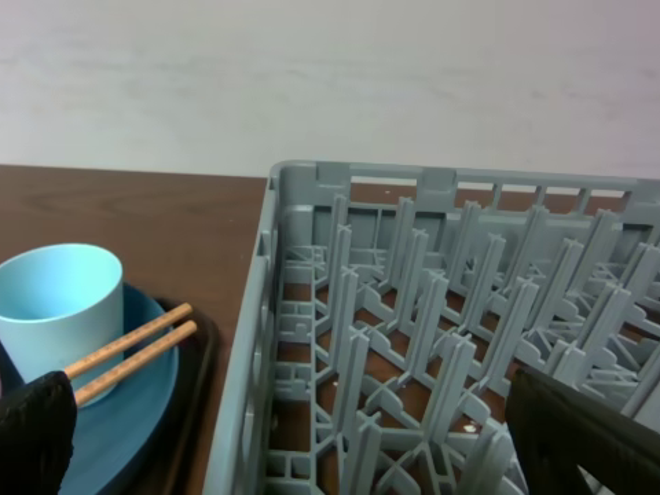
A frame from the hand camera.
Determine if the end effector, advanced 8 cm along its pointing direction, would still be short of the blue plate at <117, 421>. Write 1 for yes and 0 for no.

1

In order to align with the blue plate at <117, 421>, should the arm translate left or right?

Left for the blue plate at <117, 421>.

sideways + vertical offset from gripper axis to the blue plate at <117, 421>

Move 10.1 cm to the left and 14.0 cm down.

